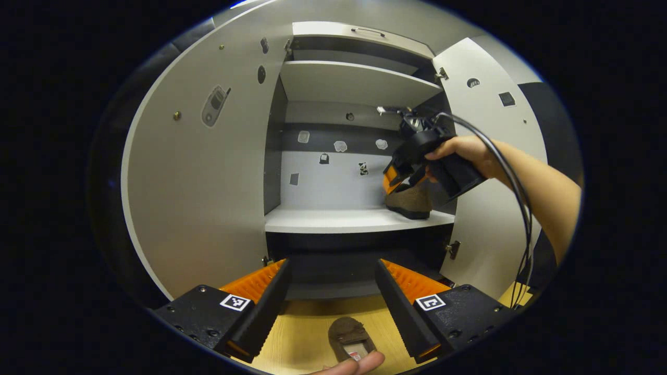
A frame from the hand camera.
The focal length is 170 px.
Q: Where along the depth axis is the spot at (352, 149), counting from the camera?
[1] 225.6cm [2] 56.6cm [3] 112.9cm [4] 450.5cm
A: [2] 56.6cm
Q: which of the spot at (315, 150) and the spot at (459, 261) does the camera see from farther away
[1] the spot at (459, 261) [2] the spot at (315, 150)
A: [2] the spot at (315, 150)
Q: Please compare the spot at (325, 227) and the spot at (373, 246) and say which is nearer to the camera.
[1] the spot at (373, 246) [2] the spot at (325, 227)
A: [2] the spot at (325, 227)
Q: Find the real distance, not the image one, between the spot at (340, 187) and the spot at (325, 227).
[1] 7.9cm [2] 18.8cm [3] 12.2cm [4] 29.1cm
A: [4] 29.1cm
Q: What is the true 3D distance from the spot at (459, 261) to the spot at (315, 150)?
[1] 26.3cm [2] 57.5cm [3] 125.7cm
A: [2] 57.5cm
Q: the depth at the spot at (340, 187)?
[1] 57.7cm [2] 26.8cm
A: [1] 57.7cm
